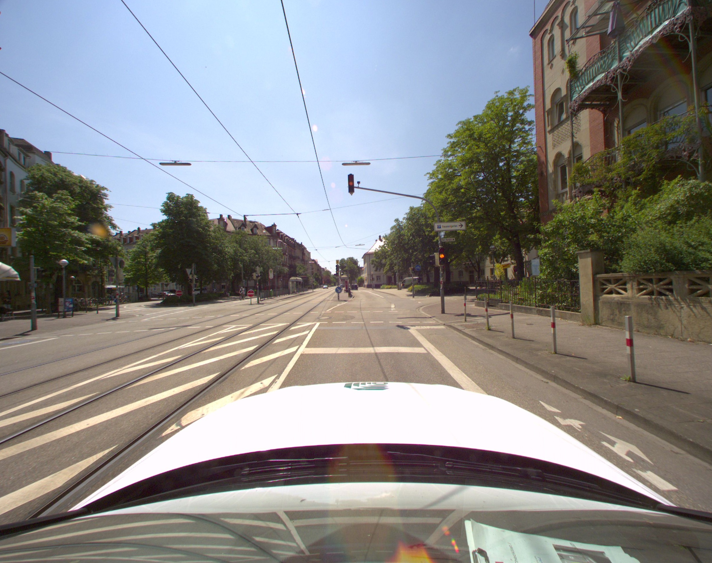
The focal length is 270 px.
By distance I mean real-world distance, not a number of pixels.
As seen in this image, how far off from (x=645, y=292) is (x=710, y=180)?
17.2 ft

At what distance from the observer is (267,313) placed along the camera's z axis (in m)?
15.8

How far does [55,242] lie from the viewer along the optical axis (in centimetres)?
2097

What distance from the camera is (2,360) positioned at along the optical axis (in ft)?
21.9

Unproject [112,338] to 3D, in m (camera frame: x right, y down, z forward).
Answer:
(-8.29, 1.92, 9.36)

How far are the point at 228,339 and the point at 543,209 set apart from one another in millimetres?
18764

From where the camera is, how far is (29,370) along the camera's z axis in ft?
17.8

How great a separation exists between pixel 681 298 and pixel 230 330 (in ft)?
39.1

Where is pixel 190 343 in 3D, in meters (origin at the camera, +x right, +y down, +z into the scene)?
(-4.48, 1.67, 7.41)

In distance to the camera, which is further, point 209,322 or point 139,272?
point 139,272

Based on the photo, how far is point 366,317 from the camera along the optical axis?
1231 centimetres

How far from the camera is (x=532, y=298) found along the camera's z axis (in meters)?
10.5

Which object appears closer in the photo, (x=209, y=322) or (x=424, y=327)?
(x=424, y=327)

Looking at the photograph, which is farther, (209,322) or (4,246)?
(4,246)

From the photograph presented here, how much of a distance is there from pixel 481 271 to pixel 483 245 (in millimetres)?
21482

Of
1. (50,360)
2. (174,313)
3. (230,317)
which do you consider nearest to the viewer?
(50,360)

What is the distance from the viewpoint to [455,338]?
7394mm

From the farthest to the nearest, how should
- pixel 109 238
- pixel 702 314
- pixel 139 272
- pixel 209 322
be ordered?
pixel 139 272
pixel 109 238
pixel 209 322
pixel 702 314

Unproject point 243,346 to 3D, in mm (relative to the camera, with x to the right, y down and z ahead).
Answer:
(-2810, 1597, 6817)

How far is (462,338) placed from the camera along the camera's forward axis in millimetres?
7421

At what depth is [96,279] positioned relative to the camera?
4252 cm

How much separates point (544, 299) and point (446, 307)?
6456 millimetres

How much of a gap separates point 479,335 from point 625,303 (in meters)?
3.47
